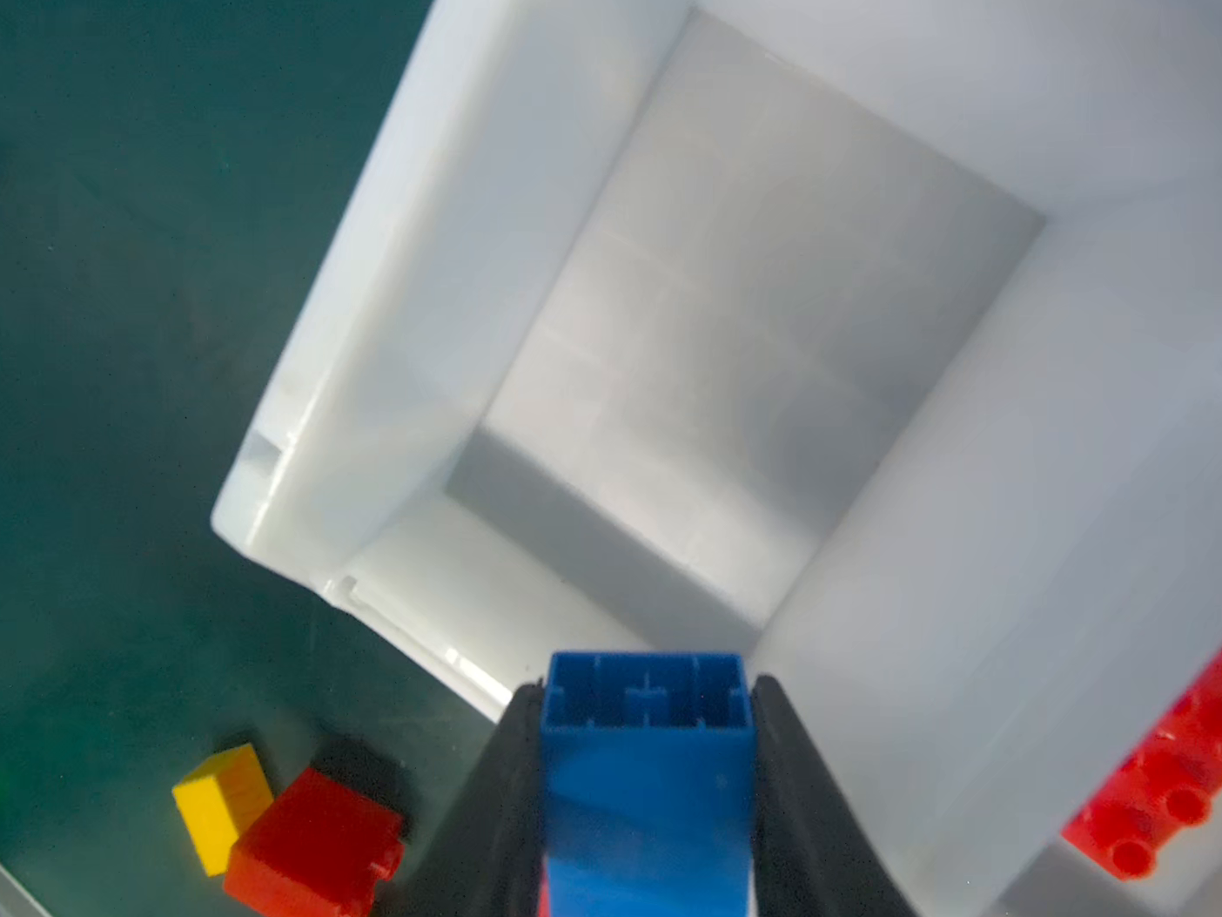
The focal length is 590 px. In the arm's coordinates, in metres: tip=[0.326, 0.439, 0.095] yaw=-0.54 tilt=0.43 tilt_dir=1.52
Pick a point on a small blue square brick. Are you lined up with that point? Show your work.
Small blue square brick: at (649, 733)
Going straight down, the gripper lands at: (625, 716)
Gap right in the image ≈ 0.007 m
Gap up in the image ≈ 0.009 m, ignoring height (the point only appears below the landing spot because of the viewpoint)
Image right, in the arm's axes = (cos(yaw), sin(yaw)) = (cos(-0.54), sin(-0.54)) = (0.858, -0.514)
Image up, in the arm's axes = (-sin(yaw), cos(yaw)) = (0.514, 0.858)
Move = gap right · image right + gap up · image up = 0.007 · (0.858, -0.514) + 0.009 · (0.514, 0.858) = (0.011, 0.004) m
New position = tip + move = (0.326, 0.439) + (0.011, 0.004) = (0.337, 0.443) m
Length of the move = √(0.011² + 0.004²) = 0.012 m
Lined up (within 0.02 m)? 0.012 < 0.02, so yes
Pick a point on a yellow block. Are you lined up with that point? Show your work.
Yellow block: at (225, 795)
Going straight down, the gripper lands at: (625, 716)
Gap right in the image ≈ -0.151 m
Gap up in the image ≈ -0.087 m
Image right, in the arm's axes = (cos(yaw), sin(yaw)) = (cos(-0.54), sin(-0.54)) = (0.858, -0.514)
Image up, in the arm's axes = (-sin(yaw), cos(yaw)) = (0.514, 0.858)
Move = gap right · image right + gap up · image up = -0.151 · (0.858, -0.514) + (-0.087) · (0.514, 0.858) = (-0.174, 0.003) m
New position = tip + move = (0.326, 0.439) + (-0.174, 0.003) = (0.152, 0.442) m
Length of the move = √((-0.174)² + 0.003²) = 0.174 m
Lined up (within 0.02 m)? 0.174 ≥ 0.02, so no
